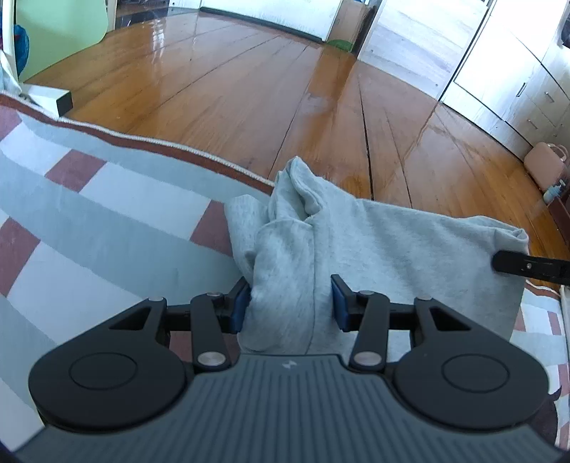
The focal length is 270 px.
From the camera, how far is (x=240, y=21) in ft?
3.193

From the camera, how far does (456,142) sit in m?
0.676

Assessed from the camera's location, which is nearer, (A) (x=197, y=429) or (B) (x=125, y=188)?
(A) (x=197, y=429)

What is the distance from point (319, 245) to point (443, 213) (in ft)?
1.075

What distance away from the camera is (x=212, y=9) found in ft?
3.371

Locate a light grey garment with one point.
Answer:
[374, 245]

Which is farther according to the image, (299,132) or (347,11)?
(347,11)

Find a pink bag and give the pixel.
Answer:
(545,167)

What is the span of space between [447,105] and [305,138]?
1.164 meters

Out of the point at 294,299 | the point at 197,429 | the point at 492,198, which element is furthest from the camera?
the point at 492,198

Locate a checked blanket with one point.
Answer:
(89, 221)

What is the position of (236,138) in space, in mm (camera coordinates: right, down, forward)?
(-67, -114, 336)

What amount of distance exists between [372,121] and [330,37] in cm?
86.7

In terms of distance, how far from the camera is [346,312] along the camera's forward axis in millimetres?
101

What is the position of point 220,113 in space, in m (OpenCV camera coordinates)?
(-0.100, -0.167, 0.367)

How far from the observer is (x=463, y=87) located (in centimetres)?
97.2

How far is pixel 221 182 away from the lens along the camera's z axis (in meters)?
0.268

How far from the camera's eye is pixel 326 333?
128 mm

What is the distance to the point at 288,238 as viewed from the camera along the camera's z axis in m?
0.146

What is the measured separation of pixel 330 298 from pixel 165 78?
1.601 feet
